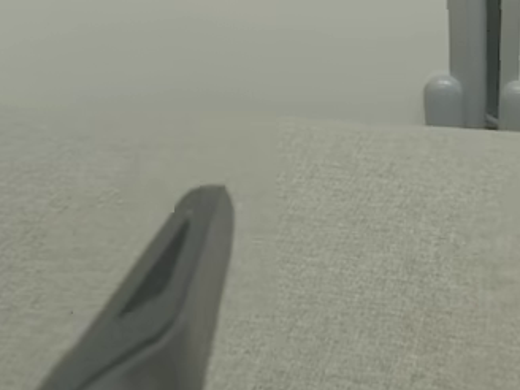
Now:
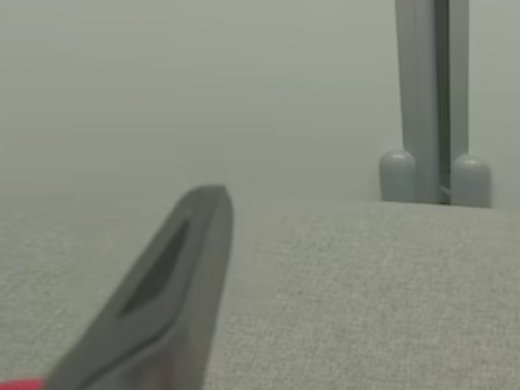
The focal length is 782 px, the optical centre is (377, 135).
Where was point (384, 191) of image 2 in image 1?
[429, 115]
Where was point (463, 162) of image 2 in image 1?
[513, 88]
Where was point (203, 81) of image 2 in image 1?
[240, 5]
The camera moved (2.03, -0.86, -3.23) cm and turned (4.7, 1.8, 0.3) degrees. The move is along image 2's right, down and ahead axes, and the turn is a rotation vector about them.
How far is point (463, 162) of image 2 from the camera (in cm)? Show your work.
In image 1: (513, 88)
Lens distortion: small
Without the rotation = (513, 88) rotated by (-4.7, -1.8, -0.3) degrees = (488, 152)
Shift in x = 488 - 463 = 25 px
Pixels from centre = 488 - 377 = 111 px
Depth = (focal length · move right - pixels from centre · move ahead) / shift = (782 · 2.03 - 111 · (-3.23)) / 25 = (1587.46 - (-358.53)) / 25 = 1945.99 / 25 = 77.8 cm
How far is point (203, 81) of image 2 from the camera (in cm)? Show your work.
In image 1: (240, 5)
Lens distortion: small
Without the rotation = (240, 5) rotated by (-4.7, -1.8, -0.3) degrees = (216, 70)
Shift in x = 216 - 203 = 13 px
Pixels from centre = 216 - 377 = -161 px
Depth = (focal length · move right - pixels from centre · move ahead) / shift = (782 · 2.03 - (-161) · (-3.23)) / 13 = (1587.46 - 520.03) / 13 = 1067.43 / 13 = 82.1 cm
